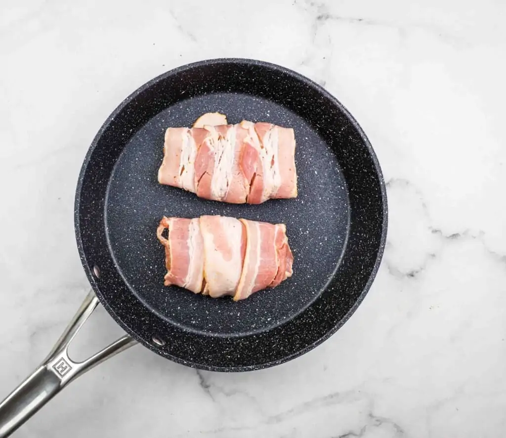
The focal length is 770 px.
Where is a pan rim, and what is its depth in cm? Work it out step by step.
Pixel: (312, 85)
Edges: (84, 159), (382, 255)
Size in pixels = √((382 − 84)² + (255 − 159)²) = 313 px
Real size ≈ 28.5 cm
Distance = focal length × real size / size in pixels = 770 × 28.5 / 313 = 70.1 cm
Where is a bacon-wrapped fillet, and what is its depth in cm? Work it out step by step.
Pixel: (225, 255)
Edges: (165, 250), (293, 260)
Size in pixels = √((293 − 165)² + (260 − 250)²) = 128 px
Real size ≈ 11.8 cm
Distance = focal length × real size / size in pixels = 770 × 11.8 / 128 = 71.0 cm
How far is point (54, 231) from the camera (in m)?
0.741
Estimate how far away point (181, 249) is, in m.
0.705
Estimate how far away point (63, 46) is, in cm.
74.5
